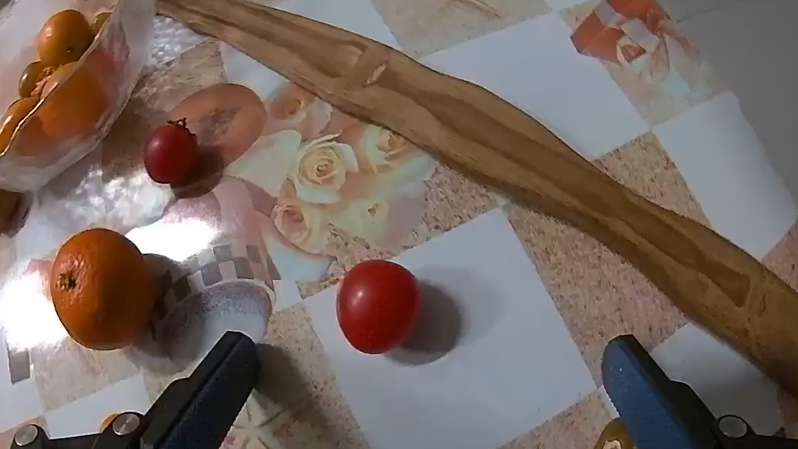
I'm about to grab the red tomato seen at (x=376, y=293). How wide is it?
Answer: 0.8 in
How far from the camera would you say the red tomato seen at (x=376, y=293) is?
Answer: 3.8 in
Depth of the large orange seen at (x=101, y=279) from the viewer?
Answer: 3.5 in
